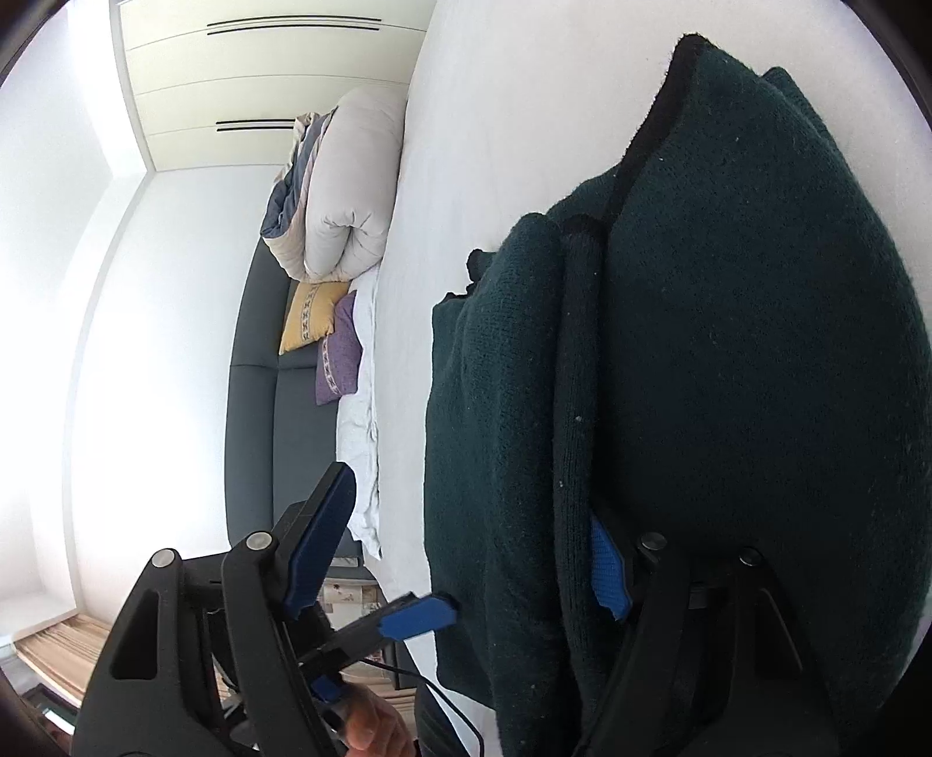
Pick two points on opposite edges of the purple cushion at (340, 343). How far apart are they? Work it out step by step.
True size: about 41.1 cm
Endpoints: (336, 401), (345, 295)
Size in pixels = sqrt((345 - 336)^2 + (401 - 295)^2) = 106 px
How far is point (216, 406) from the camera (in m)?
1.568
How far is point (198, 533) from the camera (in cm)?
141.3
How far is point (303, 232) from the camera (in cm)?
103.2
